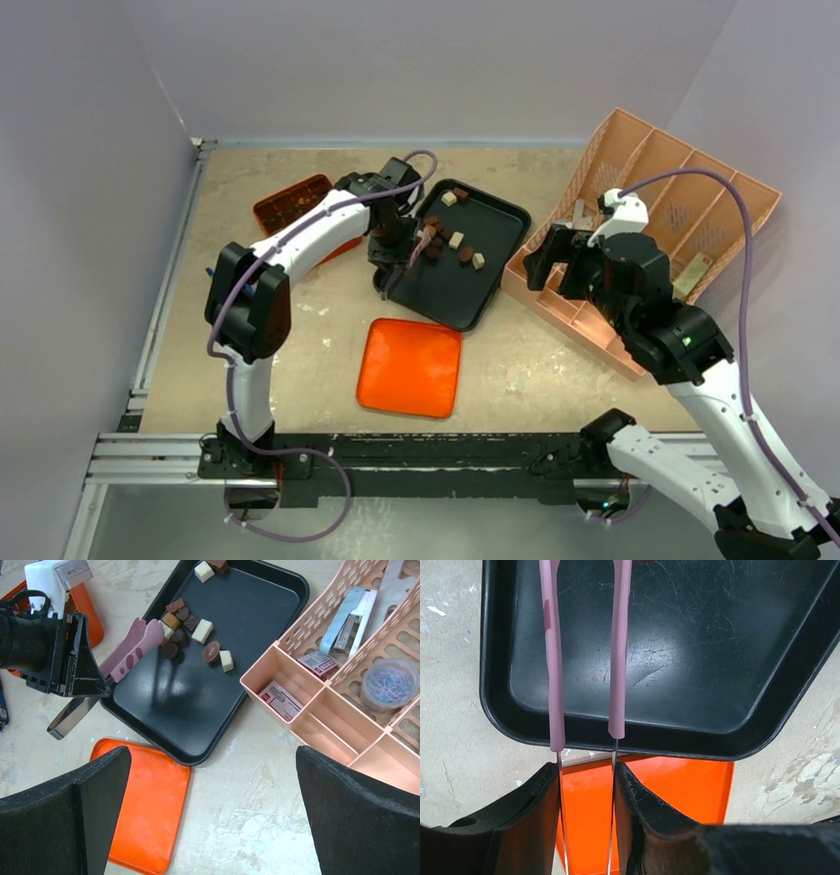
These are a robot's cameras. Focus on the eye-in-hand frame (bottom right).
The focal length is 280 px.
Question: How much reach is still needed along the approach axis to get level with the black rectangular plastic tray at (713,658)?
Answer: Something like 0.102 metres.

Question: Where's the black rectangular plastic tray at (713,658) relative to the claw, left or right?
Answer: Right!

